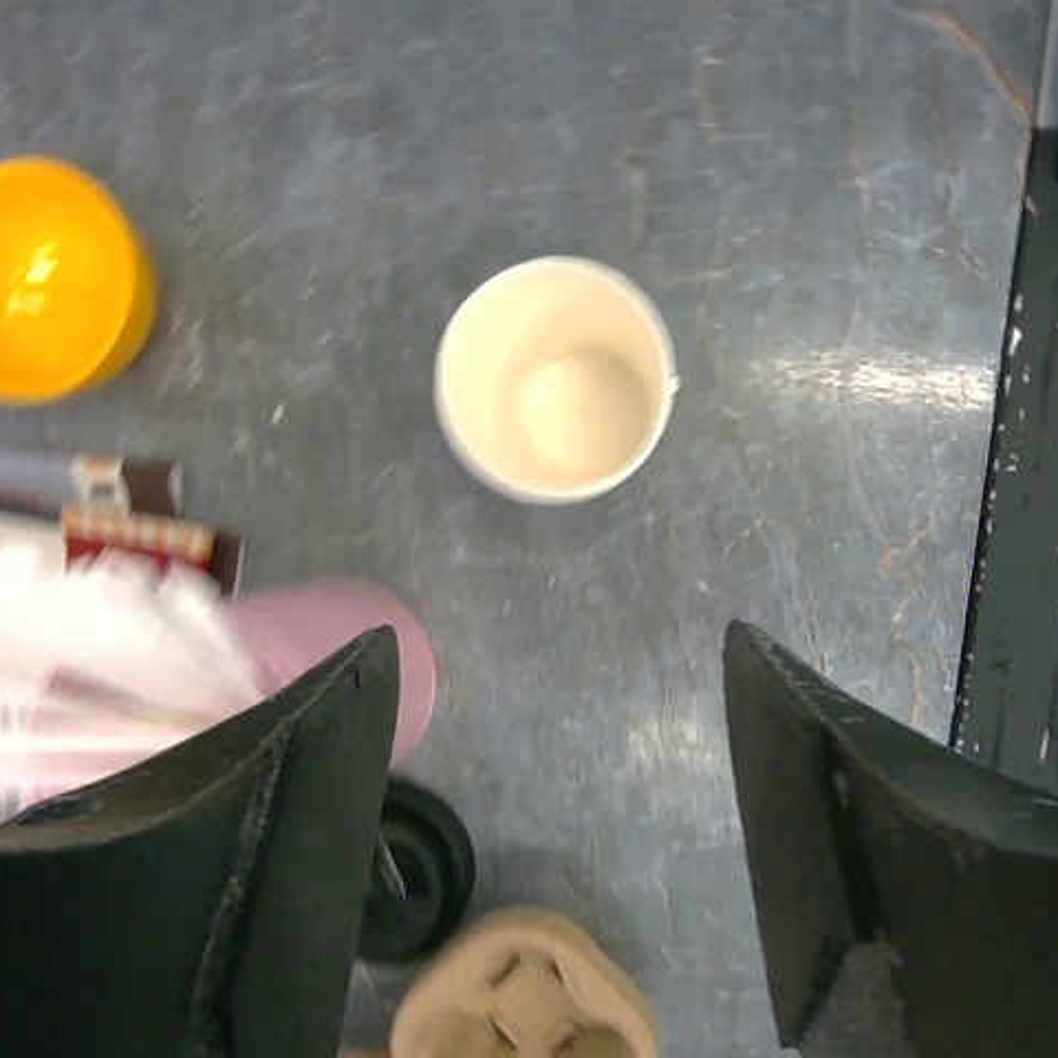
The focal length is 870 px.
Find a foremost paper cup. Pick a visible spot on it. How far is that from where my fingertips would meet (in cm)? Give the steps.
Where the fingertips would meet: pixel (558, 640), depth ~ 14.9 cm
Foremost paper cup: pixel (558, 384), depth ~ 42.3 cm
Forward = object depth - fingertip depth = 42.3 - 14.9 = 27.4 cm
Right of the fingertips ~ -0.3 cm
Down from the fingertips ~ -9.1 cm
Straight-line distance = sqrt(forward**2 + right**2 + down**2) = sqrt(27.4**2 + (-0.3)**2 + (-9.1)**2) = 28.9 cm
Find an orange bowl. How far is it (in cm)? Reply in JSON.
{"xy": [34, 276], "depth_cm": 43.5}
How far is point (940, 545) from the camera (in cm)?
40.6
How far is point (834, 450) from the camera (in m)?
0.411
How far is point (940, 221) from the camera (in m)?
0.403
